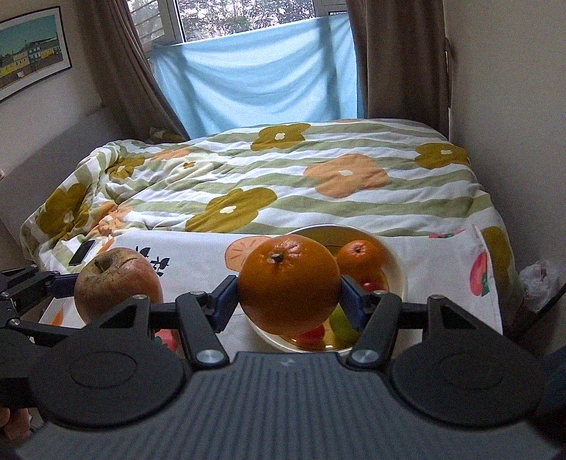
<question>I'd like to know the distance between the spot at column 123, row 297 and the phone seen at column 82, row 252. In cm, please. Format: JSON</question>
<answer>{"answer_cm": 97.0}</answer>
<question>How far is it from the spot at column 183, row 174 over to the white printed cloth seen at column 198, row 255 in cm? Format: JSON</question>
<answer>{"answer_cm": 79.5}</answer>
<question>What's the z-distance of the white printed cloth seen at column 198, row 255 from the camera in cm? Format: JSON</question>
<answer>{"answer_cm": 43.1}</answer>
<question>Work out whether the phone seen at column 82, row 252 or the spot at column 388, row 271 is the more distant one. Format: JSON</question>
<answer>{"answer": "phone seen at column 82, row 252"}</answer>
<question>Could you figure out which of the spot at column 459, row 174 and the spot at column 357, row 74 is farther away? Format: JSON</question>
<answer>{"answer": "spot at column 357, row 74"}</answer>
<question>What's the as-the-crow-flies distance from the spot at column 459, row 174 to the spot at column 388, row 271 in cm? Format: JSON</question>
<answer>{"answer_cm": 63.5}</answer>
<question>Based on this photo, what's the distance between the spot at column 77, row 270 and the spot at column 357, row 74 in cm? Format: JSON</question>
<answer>{"answer_cm": 163.7}</answer>
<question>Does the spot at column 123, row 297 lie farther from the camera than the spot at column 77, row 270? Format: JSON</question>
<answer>{"answer": false}</answer>
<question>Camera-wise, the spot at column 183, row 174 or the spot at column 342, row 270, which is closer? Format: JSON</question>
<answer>{"answer": "spot at column 342, row 270"}</answer>
